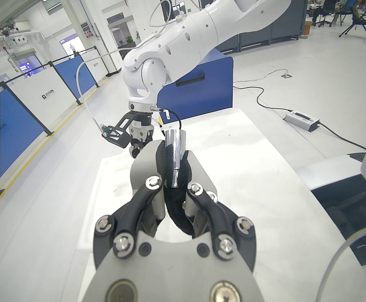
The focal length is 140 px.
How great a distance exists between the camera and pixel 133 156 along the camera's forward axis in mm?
433

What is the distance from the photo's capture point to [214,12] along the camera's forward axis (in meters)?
0.260

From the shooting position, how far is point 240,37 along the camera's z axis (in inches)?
132.25

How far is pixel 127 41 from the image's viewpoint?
19.059ft

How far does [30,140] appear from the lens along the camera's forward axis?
2432mm

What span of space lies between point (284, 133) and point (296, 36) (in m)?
4.273

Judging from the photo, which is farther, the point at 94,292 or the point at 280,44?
the point at 280,44

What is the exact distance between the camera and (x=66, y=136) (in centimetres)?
252.2

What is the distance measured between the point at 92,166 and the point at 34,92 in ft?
8.377

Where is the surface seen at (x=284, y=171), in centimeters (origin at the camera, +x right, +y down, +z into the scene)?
(31.0, 5.0, 37.7)

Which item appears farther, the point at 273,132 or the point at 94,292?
the point at 273,132

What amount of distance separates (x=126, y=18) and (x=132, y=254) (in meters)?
7.932

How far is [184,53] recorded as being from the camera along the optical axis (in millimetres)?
302

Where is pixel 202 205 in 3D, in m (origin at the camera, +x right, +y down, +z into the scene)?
(0.016, 0.031, 0.082)

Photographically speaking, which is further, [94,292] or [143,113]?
[143,113]

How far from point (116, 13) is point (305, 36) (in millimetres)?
6631

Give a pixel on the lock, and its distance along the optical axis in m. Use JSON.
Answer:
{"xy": [174, 153], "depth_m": 0.124}

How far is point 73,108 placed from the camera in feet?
12.088
